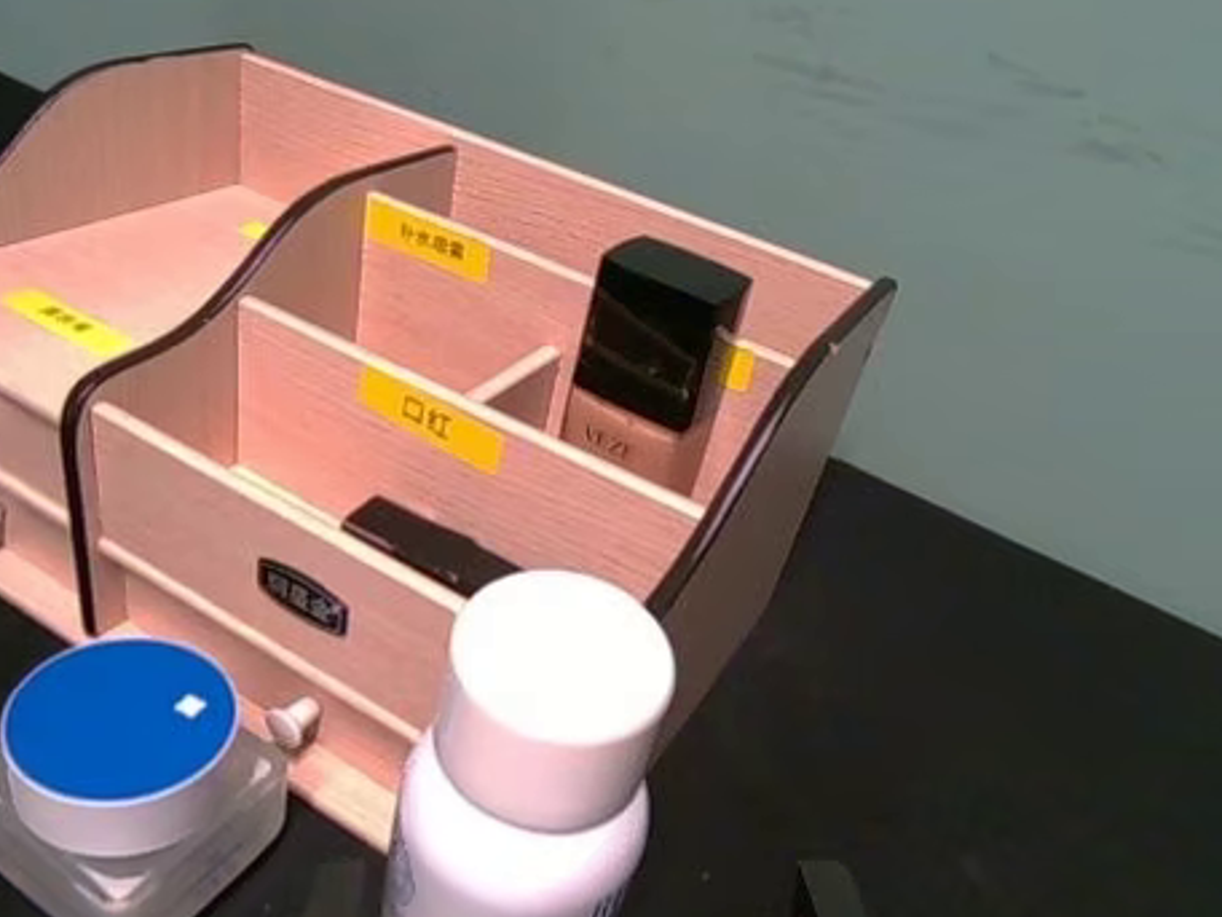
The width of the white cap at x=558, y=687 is 0.032m.
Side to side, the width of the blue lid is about 0.052m.
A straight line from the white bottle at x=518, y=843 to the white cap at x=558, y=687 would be 0.027m long.
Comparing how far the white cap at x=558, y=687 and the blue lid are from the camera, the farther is the blue lid.
